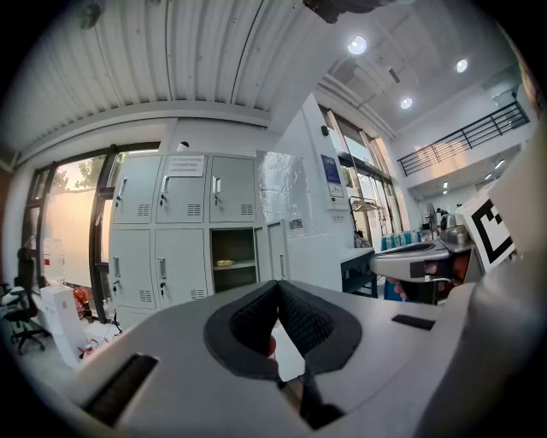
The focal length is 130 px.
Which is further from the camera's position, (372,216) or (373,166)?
(373,166)

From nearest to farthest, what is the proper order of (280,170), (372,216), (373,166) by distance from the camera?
(280,170), (372,216), (373,166)

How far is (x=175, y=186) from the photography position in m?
0.59

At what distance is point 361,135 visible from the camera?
4.01 metres

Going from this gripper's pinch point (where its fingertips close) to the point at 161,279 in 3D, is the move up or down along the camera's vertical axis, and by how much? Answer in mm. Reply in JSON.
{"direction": "down", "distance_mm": 242}

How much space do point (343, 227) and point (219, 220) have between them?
1636 mm

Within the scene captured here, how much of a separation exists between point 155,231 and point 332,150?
255.5 centimetres

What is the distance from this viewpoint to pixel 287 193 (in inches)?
36.44

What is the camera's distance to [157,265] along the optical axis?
1.578 ft

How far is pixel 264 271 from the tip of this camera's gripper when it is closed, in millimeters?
578

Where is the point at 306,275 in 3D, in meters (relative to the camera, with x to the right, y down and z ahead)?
(0.184, 0.336, 0.712)

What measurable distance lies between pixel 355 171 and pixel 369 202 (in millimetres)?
1021

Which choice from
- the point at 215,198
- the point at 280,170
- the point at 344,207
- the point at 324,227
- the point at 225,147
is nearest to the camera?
the point at 215,198

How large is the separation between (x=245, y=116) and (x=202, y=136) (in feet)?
1.86

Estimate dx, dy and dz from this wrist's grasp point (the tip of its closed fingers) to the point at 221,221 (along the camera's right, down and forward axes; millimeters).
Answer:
(-291, -37, 547)

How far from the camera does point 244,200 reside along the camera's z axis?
0.73m

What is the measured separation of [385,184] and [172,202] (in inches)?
217.89

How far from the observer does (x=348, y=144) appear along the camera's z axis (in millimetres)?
3088

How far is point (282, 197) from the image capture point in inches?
35.49

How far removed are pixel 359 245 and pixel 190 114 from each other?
2.69m

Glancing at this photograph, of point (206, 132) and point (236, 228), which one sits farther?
point (206, 132)

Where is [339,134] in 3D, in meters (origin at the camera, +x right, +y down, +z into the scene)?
(1.765, -2.302, 2.943)

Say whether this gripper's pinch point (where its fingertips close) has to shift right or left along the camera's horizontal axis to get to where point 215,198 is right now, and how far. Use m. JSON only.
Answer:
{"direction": "left", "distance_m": 0.333}

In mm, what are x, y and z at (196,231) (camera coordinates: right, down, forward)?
(-400, 64, 594)

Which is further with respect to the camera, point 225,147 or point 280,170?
point 225,147

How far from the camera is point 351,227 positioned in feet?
5.83

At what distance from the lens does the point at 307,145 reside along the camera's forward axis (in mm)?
1772
